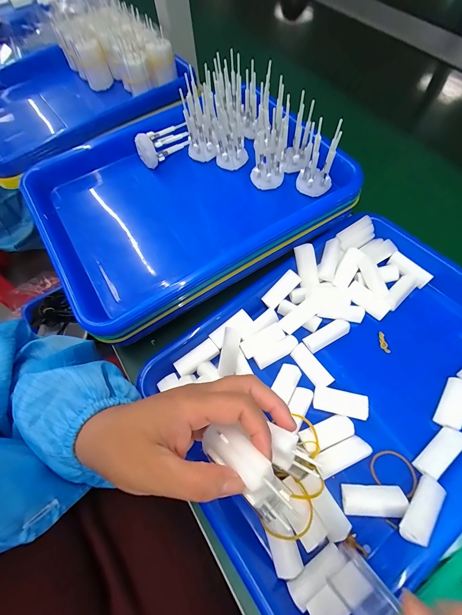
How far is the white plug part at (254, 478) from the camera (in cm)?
17.3
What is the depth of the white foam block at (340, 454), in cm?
23.4
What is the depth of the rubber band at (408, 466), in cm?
23.3
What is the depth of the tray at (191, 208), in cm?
31.8
